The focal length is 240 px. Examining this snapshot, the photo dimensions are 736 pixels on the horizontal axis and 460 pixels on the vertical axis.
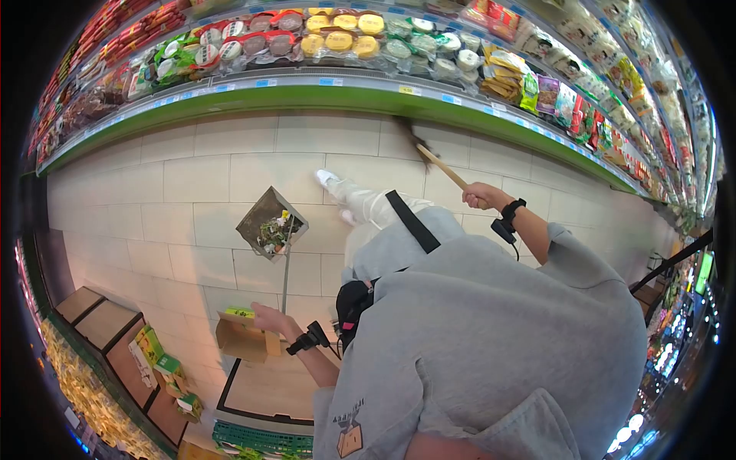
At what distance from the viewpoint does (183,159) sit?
1.18 meters

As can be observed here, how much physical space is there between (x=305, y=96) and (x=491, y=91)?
0.93 meters

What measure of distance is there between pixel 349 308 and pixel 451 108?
115.1cm

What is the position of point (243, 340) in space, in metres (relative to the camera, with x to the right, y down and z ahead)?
(-0.892, 0.740, 1.321)

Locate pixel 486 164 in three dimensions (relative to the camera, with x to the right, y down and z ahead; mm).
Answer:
(764, -461, 1430)

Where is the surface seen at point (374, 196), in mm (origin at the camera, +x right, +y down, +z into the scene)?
(4, -105, 690)

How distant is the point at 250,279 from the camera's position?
1.41m

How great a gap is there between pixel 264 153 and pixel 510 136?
5.068ft

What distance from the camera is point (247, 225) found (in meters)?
0.98

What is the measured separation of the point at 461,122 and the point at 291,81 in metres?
0.94

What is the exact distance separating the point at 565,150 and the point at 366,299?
5.554 ft

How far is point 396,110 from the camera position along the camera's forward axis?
3.823 ft

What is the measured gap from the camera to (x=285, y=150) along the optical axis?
127.6 centimetres

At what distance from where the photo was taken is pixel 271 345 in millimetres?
1391

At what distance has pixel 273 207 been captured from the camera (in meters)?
1.00

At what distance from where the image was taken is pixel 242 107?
950 mm

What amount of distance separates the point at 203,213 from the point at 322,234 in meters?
0.84

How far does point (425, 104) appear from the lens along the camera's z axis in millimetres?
1101
